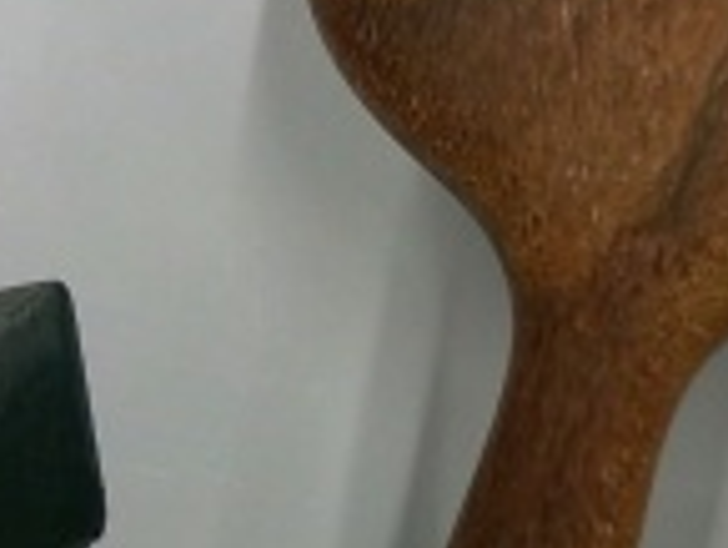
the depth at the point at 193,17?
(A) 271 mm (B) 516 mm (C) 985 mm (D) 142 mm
D
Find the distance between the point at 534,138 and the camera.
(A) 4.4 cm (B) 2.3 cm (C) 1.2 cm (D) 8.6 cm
D
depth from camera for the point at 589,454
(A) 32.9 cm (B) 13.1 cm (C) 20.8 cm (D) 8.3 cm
D
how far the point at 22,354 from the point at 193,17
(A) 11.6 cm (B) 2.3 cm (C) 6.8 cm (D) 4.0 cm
C
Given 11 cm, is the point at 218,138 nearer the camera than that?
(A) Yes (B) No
B
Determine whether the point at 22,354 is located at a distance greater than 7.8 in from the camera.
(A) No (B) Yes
A
